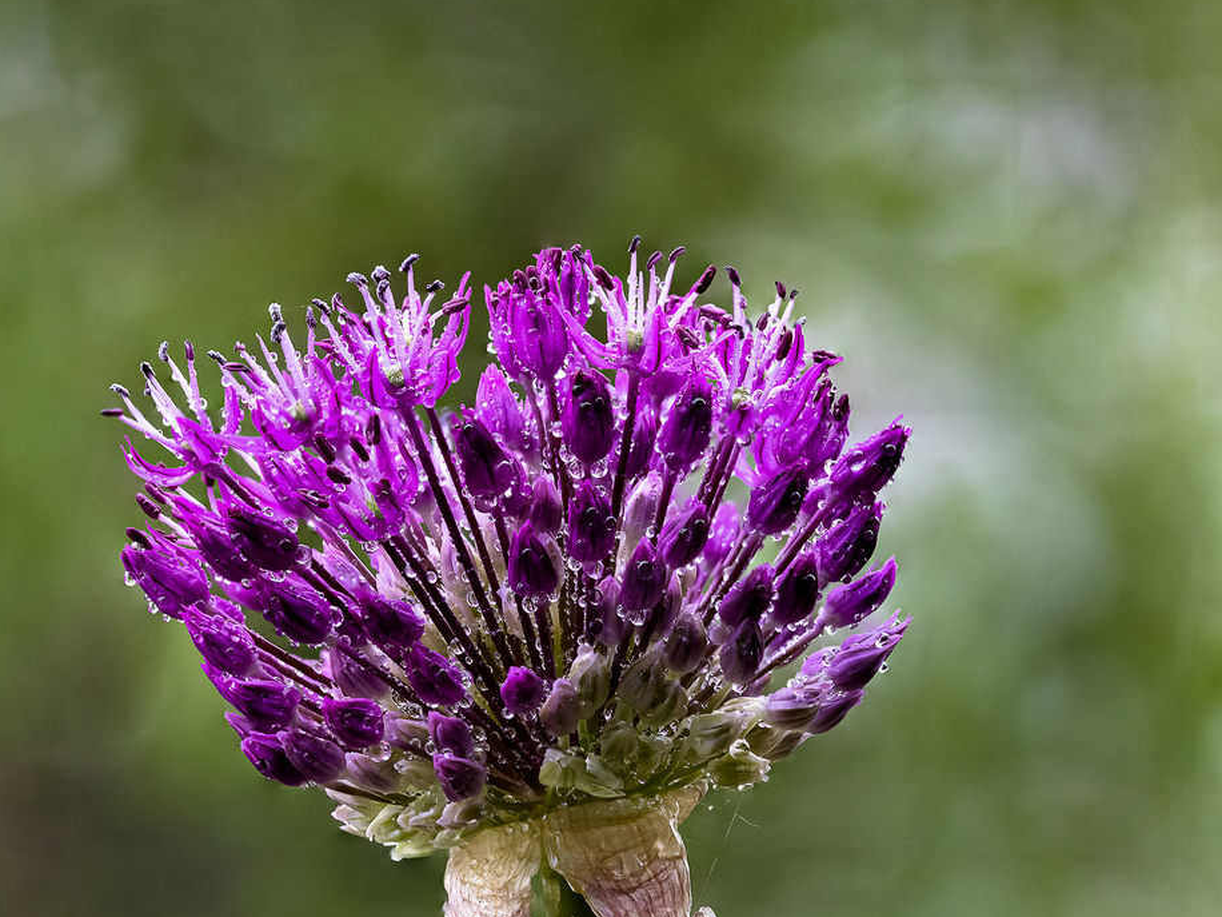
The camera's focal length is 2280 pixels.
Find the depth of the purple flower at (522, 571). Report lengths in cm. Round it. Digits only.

18

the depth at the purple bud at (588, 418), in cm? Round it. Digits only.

18

